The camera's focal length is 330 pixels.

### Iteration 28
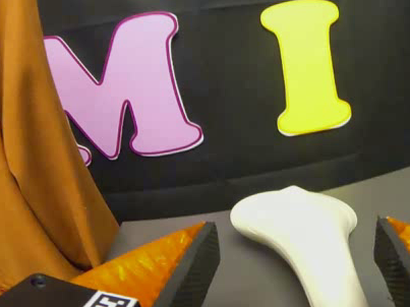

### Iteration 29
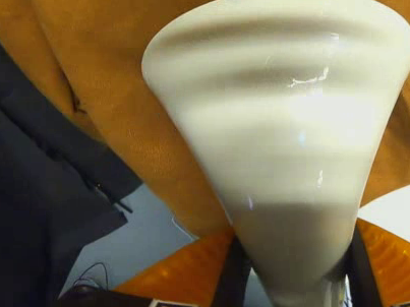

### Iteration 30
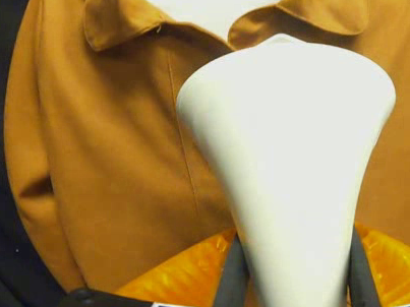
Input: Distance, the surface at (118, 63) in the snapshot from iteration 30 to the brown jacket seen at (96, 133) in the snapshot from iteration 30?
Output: 6.0 cm
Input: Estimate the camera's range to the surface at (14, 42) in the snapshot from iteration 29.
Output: 13.5 cm
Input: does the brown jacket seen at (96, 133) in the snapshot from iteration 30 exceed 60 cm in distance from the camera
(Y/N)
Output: N
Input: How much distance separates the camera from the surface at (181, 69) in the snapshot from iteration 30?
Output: 21.9 cm
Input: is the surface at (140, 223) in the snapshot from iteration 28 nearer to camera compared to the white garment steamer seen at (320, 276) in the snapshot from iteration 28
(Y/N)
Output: N
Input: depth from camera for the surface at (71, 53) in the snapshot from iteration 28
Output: 60.6 cm
